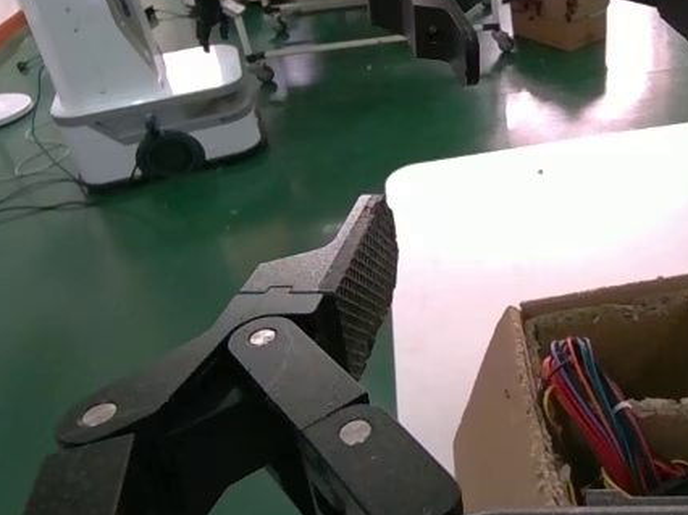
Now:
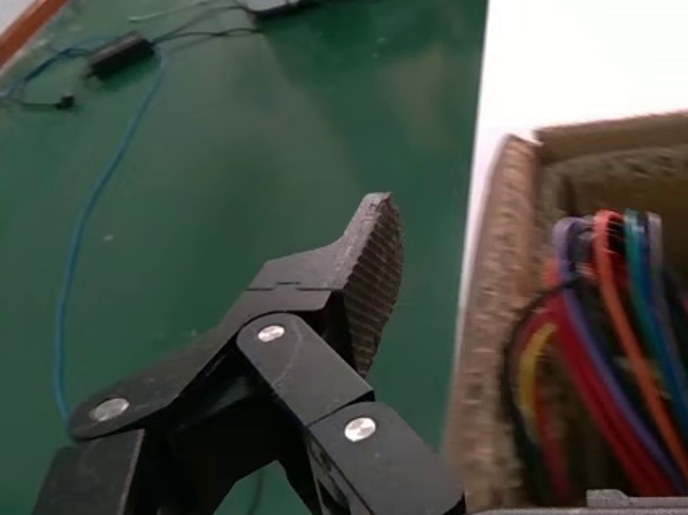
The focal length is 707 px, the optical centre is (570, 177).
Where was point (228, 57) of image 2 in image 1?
[56, 231]
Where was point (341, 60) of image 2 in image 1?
[188, 232]
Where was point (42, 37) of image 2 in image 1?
out of view
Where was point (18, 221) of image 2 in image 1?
out of view
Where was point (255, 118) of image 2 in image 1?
[92, 294]
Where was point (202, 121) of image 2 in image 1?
[27, 300]
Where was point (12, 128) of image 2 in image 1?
out of view
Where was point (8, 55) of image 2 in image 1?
out of view
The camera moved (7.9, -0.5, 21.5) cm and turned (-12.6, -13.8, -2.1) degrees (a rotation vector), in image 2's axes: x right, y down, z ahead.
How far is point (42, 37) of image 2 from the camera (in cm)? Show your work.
Match in image 1: out of view, so can't triangulate
Depth by eye ≈ 270.8 cm
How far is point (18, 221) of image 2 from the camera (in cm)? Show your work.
Match in image 1: out of view, so can't triangulate
Depth by eye ≈ 193.8 cm
